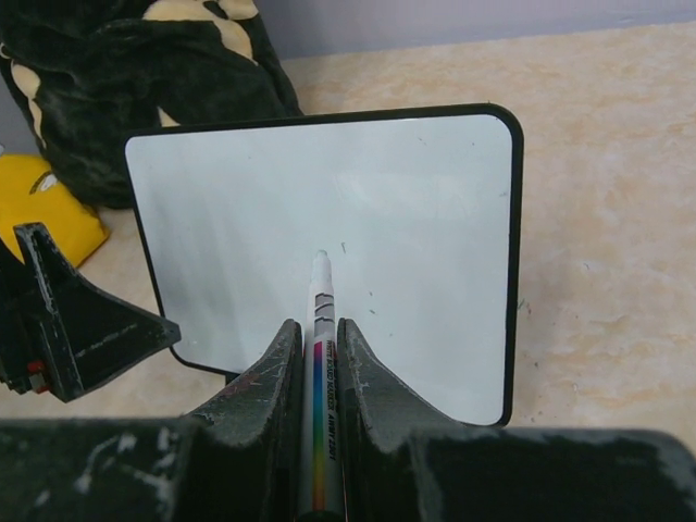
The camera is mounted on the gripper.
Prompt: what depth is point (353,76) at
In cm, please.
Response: 65.8 cm

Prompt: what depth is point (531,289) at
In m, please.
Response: 0.399 m

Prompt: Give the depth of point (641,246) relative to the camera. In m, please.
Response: 0.395 m

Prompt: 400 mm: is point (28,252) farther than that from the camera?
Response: no

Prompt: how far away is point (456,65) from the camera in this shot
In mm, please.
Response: 608 mm

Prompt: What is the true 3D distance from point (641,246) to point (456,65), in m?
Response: 0.337 m

